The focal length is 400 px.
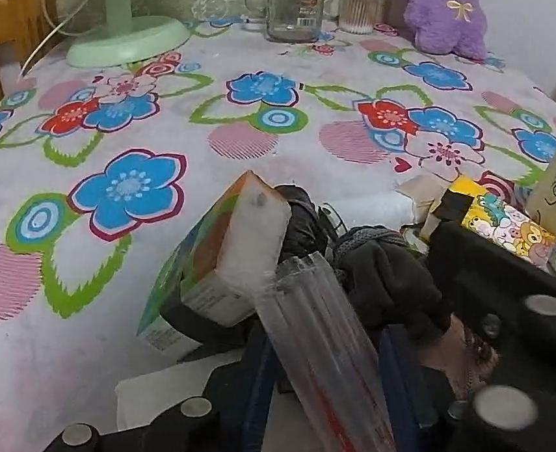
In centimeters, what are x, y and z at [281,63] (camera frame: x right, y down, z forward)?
(0.1, -18.2, 42.4)

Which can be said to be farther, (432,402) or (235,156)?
(235,156)

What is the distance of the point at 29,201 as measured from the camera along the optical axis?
0.245 metres

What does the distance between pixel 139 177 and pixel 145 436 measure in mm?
221

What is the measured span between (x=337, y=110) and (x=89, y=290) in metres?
0.250

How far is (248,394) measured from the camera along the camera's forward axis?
8.4cm

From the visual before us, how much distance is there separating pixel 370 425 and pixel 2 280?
212mm

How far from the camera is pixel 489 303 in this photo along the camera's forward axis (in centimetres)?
7.5

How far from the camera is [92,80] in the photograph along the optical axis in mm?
396

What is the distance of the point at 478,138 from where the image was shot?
0.323m

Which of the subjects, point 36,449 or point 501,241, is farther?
point 501,241

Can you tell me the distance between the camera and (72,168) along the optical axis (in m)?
0.273

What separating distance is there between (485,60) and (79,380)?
0.623 meters

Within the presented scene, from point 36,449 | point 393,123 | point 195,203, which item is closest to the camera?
point 36,449

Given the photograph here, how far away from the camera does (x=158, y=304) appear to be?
0.140 meters

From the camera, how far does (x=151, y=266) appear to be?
0.681ft

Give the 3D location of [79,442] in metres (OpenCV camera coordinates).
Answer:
(-0.043, 0.044, 0.067)

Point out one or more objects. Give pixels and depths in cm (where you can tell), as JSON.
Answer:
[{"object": "clear plastic packet", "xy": [340, 372]}, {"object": "tissue pack", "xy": [224, 257], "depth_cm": 12.5}]
